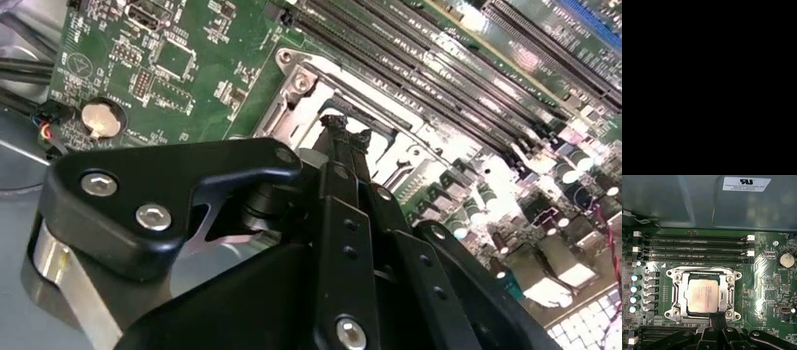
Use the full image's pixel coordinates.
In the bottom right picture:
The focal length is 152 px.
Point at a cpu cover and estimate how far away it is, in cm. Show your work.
Position in the image: (730, 295)
Edge pixels: (672, 293), (733, 295)
Span in pixels = √((733 − 672)² + (295 − 293)²) = 61 px
Actual span ≈ 8.2 cm
Distance = focal length × actual span ÷ span in pixels = 152 × 8.2 ÷ 61 = 20.4 cm
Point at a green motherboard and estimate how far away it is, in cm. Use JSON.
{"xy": [770, 281], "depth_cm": 20.8}
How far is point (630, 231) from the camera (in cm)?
21.0
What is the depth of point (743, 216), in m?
0.166
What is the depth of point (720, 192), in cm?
11.5
